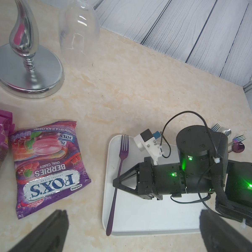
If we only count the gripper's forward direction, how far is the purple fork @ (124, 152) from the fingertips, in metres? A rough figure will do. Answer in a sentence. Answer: Only counting the approach direction, the purple fork @ (124, 152) is forward of the fingertip plane by 0.24 m.
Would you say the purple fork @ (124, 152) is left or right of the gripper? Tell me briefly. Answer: Measured against the claw, the purple fork @ (124, 152) lies left.
